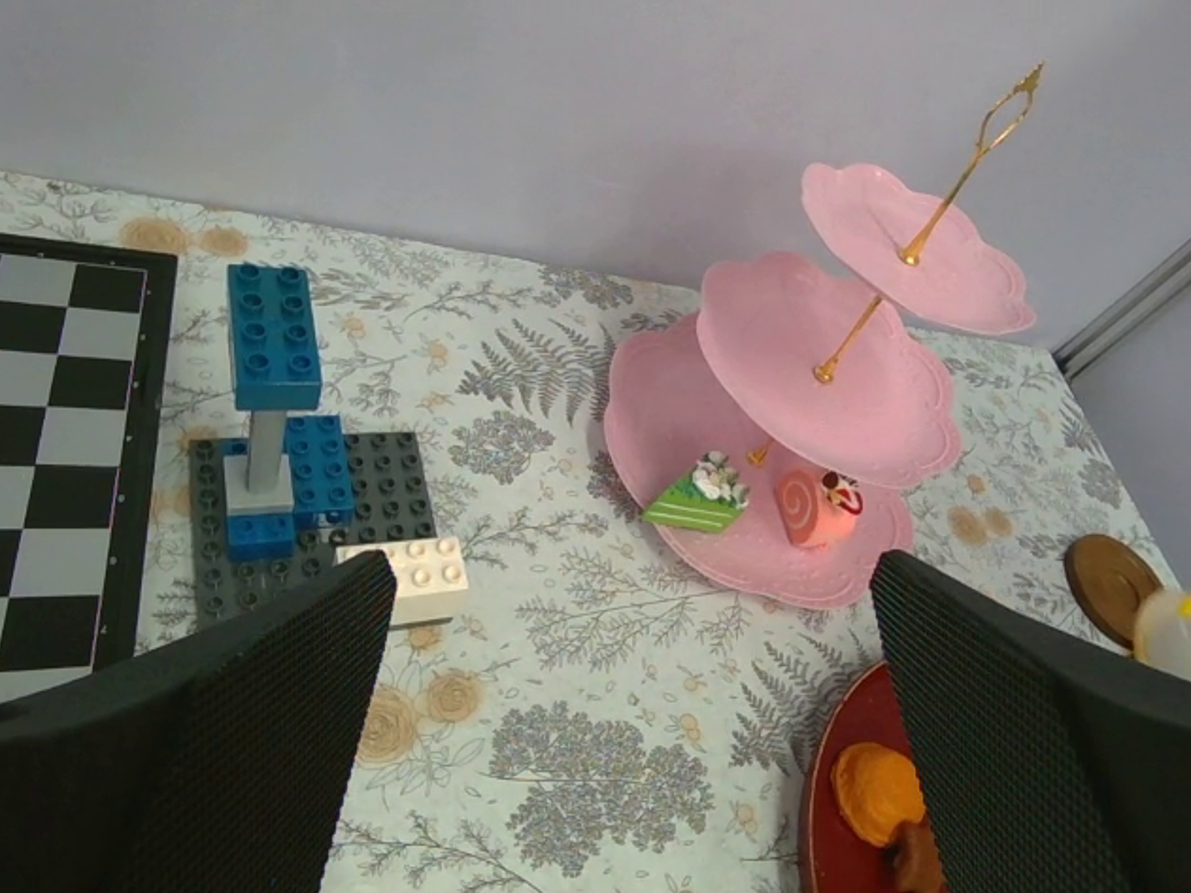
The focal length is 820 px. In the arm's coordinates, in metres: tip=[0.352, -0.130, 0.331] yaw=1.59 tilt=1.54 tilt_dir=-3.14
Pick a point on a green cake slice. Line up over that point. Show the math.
Green cake slice: at (697, 495)
Spot straight below the gripper: (382, 876)
Offset right in the image ≈ 0.150 m
Offset up in the image ≈ 0.230 m
Image right, in the arm's axes = (cos(yaw), sin(yaw)) = (cos(1.59), sin(1.59)) = (-0.019, 1.000)
Image up, in the arm's axes = (-sin(yaw), cos(yaw)) = (-1.000, -0.019)
Move = offset right * image right + offset up * image up = 0.150 * (-0.019, 1.000) + 0.230 * (-1.000, -0.019) = (-0.233, 0.146) m
Goal = tip + move = (0.352, -0.130) + (-0.233, 0.146) = (0.119, 0.016) m
Distance to move = sqrt((-0.233)^2 + 0.146^2) = 0.275 m
Lined up already (within 0.02 m)? 0.275 >= 0.02, so no
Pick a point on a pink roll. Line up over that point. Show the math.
Pink roll: at (814, 508)
Spot straight below the gripper: (382, 876)
Offset right in the image ≈ 0.242 m
Offset up in the image ≈ 0.244 m
Image right, in the arm's axes = (cos(yaw), sin(yaw)) = (cos(1.59), sin(1.59)) = (-0.019, 1.000)
Image up, in the arm's axes = (-sin(yaw), cos(yaw)) = (-1.000, -0.019)
Move = offset right * image right + offset up * image up = 0.242 * (-0.019, 1.000) + 0.244 * (-1.000, -0.019) = (-0.249, 0.237) m
Goal = tip + move = (0.352, -0.130) + (-0.249, 0.237) = (0.103, 0.107) m
Distance to move = sqrt((-0.249)^2 + 0.237^2) = 0.344 m
Lined up already (within 0.02 m)? 0.344 >= 0.02, so no
